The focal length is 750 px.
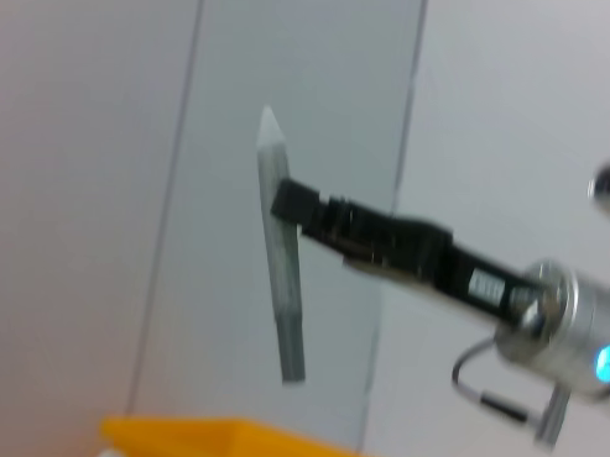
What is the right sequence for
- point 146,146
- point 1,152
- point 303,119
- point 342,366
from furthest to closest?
point 342,366, point 303,119, point 146,146, point 1,152

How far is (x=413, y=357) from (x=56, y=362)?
506 mm

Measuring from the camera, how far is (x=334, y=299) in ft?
2.81

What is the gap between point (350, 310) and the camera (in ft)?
2.92

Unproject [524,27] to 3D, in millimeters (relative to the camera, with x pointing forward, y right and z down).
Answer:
(925, 261, -241)

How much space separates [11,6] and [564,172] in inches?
24.71

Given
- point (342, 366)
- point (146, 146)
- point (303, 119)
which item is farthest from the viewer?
point (342, 366)

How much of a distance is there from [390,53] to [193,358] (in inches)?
18.40

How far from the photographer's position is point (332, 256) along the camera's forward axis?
2.776 ft

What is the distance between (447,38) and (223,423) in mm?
590

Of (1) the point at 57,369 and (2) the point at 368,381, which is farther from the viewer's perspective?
(2) the point at 368,381

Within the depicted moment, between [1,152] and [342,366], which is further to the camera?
[342,366]

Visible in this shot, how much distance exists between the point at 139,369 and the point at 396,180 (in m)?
0.47

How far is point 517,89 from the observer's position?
91.8 cm

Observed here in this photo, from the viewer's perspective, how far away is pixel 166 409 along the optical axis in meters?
0.63

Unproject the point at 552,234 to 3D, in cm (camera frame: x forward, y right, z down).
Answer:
(87.7, 28.0, 0.6)

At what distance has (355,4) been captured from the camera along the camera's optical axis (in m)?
0.85

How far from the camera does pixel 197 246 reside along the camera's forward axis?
0.65 m

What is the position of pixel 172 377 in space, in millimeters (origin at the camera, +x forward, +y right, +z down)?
(639, -113, 128)

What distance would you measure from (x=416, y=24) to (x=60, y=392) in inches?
26.03

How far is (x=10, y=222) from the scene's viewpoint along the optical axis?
500 millimetres

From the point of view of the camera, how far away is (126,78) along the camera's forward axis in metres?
0.58

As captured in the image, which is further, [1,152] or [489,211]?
[489,211]
